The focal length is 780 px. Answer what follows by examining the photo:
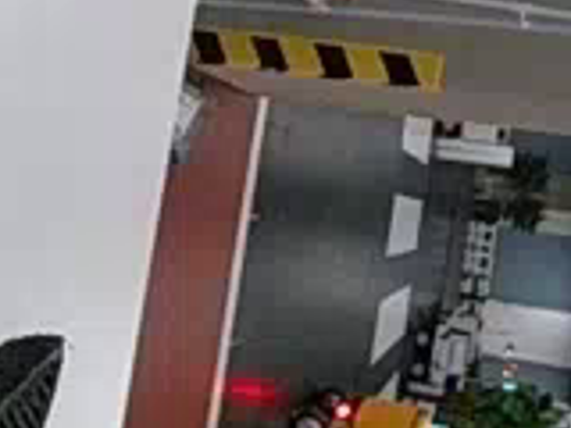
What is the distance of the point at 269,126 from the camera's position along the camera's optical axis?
3379 millimetres

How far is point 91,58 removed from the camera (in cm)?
44.8

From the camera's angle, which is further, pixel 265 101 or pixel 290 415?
pixel 290 415

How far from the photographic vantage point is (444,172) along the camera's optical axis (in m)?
9.934

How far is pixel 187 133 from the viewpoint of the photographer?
2.189m

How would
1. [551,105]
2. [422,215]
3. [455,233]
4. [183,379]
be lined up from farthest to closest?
1. [455,233]
2. [422,215]
3. [183,379]
4. [551,105]

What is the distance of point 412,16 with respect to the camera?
6.356 ft

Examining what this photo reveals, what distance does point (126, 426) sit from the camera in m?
2.600

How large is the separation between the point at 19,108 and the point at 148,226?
6.50 inches

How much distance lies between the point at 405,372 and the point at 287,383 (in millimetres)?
5071

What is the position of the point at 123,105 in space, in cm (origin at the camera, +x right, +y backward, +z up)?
(-9.9, -48.9, 6.8)

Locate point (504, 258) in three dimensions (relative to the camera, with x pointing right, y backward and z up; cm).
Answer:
(422.7, -1460.6, -85.1)

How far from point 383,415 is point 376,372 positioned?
274.6cm

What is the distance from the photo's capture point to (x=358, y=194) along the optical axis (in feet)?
17.462

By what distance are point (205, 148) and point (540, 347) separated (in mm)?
12887

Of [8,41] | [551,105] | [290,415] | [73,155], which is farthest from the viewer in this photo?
[290,415]

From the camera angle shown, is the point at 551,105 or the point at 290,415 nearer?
the point at 551,105

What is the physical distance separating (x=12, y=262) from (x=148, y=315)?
7.291 feet

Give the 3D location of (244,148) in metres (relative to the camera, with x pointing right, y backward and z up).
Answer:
(-0.155, -3.141, 0.271)

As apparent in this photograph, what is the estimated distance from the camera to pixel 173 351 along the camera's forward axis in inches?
111.75

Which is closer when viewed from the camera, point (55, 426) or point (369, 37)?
point (55, 426)

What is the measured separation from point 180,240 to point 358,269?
10.267ft

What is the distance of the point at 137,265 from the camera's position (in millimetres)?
542
